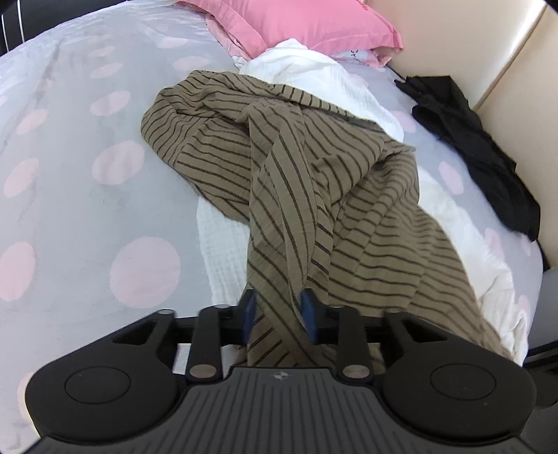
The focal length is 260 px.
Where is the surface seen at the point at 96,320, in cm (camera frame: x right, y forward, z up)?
(-16.0, 17.6, -7.6)

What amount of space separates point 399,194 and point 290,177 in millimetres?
121

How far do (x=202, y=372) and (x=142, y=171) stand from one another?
0.265m

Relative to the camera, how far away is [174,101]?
0.301 metres

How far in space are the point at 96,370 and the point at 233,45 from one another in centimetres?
59.1

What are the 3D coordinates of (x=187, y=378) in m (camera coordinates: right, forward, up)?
(-0.024, 0.057, -0.038)

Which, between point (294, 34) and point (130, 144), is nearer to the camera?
point (130, 144)

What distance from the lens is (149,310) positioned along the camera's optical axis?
0.195 meters

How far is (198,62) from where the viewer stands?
405mm

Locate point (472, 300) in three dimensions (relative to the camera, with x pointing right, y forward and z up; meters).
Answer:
(0.191, 0.200, -0.067)

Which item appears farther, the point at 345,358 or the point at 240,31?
the point at 240,31

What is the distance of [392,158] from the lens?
259mm

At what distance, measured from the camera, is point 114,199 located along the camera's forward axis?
9.30 inches

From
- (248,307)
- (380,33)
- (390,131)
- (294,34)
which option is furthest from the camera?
(380,33)

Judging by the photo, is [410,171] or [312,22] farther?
[312,22]

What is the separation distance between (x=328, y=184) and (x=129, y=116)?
0.298 metres

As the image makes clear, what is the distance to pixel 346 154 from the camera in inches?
8.76

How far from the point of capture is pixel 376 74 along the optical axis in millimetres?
548

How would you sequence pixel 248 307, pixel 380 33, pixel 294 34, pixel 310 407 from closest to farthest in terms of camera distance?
pixel 310 407, pixel 248 307, pixel 294 34, pixel 380 33

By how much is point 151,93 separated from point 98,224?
0.796ft

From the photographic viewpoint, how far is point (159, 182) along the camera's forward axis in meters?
0.258

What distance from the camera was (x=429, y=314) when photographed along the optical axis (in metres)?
0.201

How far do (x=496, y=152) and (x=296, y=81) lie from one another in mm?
469
